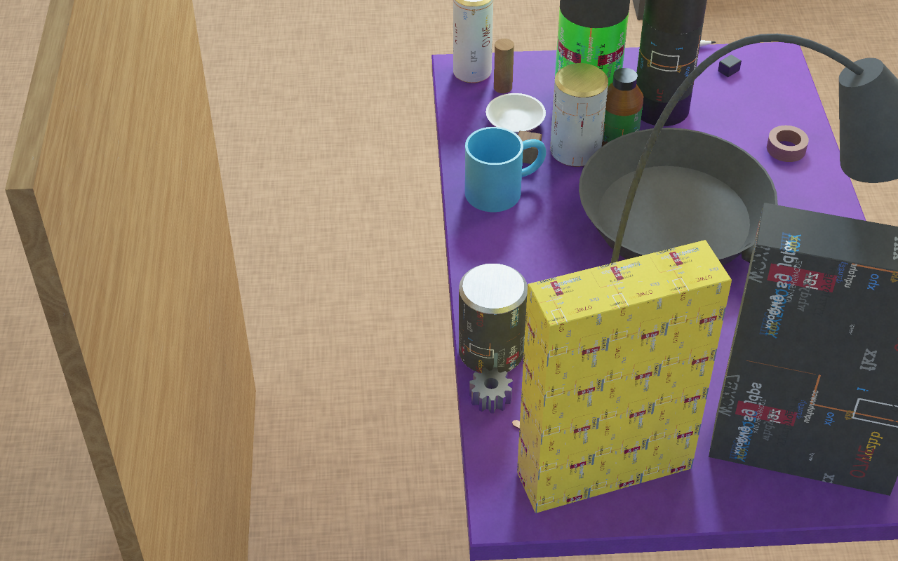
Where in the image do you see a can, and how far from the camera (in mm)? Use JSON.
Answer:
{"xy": [492, 318], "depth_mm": 1473}

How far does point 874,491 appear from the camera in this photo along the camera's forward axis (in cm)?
143.6

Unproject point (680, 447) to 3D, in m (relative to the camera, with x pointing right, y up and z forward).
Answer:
(0.237, -0.171, 1.423)

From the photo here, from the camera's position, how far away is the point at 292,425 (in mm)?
2428

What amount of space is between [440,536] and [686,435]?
0.936m

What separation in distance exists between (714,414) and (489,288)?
0.282 metres

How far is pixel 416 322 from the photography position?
8.507 feet

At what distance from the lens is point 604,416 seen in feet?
4.387

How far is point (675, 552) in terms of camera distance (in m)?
2.248

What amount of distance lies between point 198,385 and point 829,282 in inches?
33.81

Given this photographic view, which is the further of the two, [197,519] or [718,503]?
[197,519]

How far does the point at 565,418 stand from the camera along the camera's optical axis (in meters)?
1.318

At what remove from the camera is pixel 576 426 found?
133.4cm

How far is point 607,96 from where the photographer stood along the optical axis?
1754mm

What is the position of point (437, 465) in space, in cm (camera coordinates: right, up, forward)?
(-2.0, -31.5, 236.8)

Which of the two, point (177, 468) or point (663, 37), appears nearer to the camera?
point (177, 468)

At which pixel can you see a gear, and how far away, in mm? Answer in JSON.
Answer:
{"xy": [490, 390], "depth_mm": 1504}

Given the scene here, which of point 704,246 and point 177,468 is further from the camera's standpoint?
point 177,468

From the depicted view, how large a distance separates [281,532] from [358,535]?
127 millimetres
